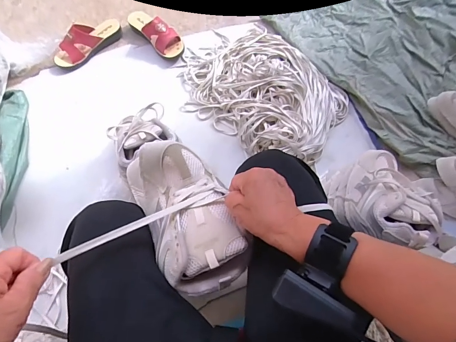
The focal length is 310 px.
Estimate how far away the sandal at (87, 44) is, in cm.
96.7
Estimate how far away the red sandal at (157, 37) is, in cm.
98.3
